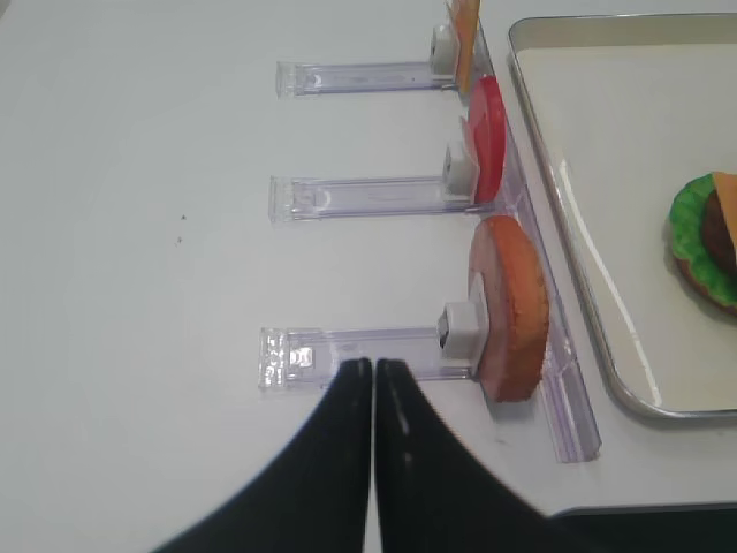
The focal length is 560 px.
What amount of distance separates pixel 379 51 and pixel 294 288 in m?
0.265

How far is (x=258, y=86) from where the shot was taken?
50.3 cm

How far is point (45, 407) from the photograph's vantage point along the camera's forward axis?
0.342m

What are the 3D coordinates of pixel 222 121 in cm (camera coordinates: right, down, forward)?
(-12.4, -10.9, 47.8)

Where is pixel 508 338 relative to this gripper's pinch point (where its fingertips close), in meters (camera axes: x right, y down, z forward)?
(0.064, 0.013, 0.144)

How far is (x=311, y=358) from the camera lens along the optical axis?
0.349 metres

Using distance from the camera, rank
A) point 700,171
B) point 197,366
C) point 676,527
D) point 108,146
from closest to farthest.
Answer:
1. point 676,527
2. point 197,366
3. point 700,171
4. point 108,146

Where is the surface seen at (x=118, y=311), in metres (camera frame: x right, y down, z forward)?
(-0.167, 0.041, 0.377)

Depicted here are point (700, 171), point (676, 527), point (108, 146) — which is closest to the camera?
point (676, 527)

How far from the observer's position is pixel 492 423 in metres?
0.320

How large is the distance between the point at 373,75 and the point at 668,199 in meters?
0.262

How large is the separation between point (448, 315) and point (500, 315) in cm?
3.3

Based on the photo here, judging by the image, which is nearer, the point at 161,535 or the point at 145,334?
the point at 161,535

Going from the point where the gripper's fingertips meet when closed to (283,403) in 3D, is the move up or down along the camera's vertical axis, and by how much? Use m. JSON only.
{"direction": "down", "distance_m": 0.063}

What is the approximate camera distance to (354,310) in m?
0.367

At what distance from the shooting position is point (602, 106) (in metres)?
0.456

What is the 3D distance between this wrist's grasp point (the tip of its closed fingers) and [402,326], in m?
0.238

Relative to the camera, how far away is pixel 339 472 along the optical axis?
75 millimetres

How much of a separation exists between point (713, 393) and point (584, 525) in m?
0.108

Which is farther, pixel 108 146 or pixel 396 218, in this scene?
pixel 108 146

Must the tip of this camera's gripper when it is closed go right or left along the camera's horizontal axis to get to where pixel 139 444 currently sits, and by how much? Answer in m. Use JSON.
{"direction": "left", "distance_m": 0.133}

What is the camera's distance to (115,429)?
331mm

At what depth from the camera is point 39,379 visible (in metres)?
0.352

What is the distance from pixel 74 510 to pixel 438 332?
0.730 feet

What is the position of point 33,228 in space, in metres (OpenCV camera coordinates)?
(-0.249, -0.016, 0.421)

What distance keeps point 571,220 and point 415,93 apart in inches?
7.16

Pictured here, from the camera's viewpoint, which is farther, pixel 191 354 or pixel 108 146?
pixel 108 146
